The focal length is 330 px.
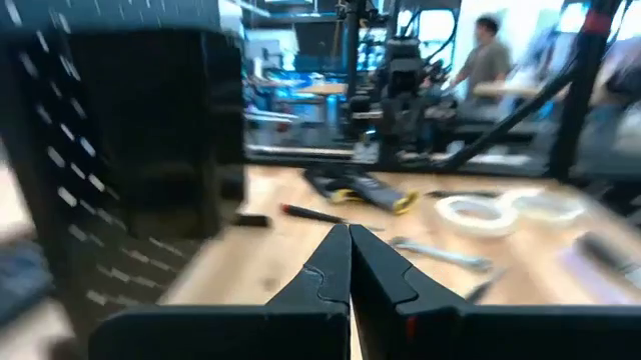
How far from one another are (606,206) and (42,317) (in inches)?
31.48

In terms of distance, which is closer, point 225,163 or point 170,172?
point 170,172

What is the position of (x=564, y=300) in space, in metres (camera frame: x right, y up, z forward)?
(0.253, -0.123, 0.337)

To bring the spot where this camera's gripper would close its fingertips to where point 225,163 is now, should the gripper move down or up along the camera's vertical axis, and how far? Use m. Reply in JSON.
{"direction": "up", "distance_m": 0.033}

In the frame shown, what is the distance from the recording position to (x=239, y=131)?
25.7 centimetres

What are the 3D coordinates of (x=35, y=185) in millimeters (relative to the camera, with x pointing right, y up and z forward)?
(-161, -1, 179)

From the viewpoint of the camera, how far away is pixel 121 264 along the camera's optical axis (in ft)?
0.810

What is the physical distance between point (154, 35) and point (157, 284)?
8.65 inches

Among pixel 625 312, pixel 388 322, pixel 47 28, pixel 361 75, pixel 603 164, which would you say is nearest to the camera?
pixel 625 312

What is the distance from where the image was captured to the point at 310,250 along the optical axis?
1.419ft

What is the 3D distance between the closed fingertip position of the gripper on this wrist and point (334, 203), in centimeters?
46.2

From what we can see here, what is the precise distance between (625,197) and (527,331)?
883mm

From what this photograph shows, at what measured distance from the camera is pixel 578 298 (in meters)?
0.340

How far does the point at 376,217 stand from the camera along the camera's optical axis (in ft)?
1.704

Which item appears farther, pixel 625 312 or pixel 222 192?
pixel 222 192

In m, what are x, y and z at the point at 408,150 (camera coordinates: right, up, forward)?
(0.203, 0.079, 0.777)

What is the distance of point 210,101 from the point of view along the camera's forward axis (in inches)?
7.82

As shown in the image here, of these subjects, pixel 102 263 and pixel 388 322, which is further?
pixel 102 263

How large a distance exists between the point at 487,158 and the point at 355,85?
2.232 feet

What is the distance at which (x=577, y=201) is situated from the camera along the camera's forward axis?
1.735 feet

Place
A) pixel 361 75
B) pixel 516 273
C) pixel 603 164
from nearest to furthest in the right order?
pixel 516 273, pixel 603 164, pixel 361 75

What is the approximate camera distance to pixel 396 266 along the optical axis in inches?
2.87

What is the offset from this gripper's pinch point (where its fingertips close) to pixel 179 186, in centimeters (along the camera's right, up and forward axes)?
(-10.0, 1.7, 9.3)

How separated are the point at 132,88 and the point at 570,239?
21.36 inches

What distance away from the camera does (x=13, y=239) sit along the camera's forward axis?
0.454 metres

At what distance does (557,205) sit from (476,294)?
12.33 inches

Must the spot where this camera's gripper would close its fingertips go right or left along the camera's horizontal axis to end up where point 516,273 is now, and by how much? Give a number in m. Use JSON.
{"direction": "right", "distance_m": 0.219}
